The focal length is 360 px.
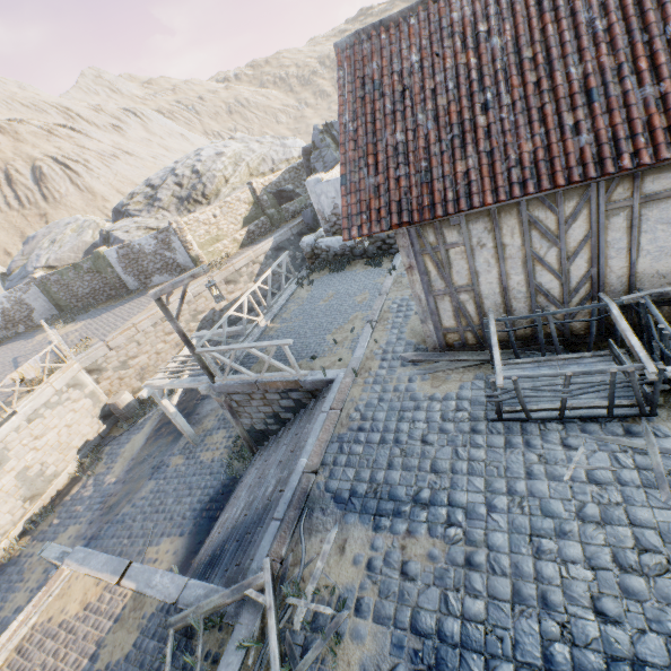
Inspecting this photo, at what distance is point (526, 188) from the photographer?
5.23 metres

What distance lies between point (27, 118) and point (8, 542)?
75.9 metres

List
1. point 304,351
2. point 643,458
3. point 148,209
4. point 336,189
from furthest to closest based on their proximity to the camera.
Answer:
point 148,209 > point 336,189 > point 304,351 > point 643,458

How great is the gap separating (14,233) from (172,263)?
118 ft

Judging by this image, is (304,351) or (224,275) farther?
(224,275)

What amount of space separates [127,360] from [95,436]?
3596 millimetres

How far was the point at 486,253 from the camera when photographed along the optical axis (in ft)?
20.1

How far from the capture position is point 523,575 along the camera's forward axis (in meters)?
4.12

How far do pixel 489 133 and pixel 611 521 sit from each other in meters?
5.54

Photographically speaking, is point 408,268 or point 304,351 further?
point 304,351

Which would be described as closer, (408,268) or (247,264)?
(408,268)

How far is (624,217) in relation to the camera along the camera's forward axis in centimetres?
520

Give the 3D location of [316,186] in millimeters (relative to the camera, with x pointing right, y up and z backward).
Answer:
(-698, 5573, -13394)

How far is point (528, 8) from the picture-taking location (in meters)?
5.59

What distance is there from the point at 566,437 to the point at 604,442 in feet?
1.44

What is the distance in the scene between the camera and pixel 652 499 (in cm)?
426

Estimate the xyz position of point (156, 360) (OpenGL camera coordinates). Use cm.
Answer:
(-915, -128, -1845)

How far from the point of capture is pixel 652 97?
4674 millimetres

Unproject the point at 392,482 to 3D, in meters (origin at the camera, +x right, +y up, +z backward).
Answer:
(0.88, -2.27, -5.64)

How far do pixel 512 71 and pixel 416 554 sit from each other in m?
7.17

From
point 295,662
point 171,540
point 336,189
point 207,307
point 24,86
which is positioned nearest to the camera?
point 295,662

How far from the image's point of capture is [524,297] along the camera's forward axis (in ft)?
21.0

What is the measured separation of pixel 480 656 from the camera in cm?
372
